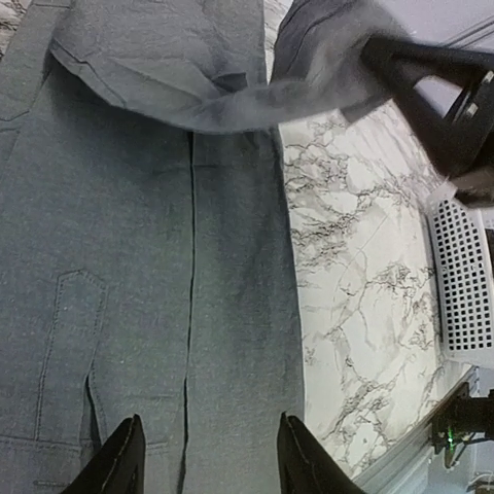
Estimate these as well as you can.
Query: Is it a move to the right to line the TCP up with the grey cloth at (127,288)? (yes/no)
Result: No
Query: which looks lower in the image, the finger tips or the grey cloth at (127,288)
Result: The finger tips
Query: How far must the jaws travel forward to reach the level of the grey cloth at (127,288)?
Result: 11.2 centimetres
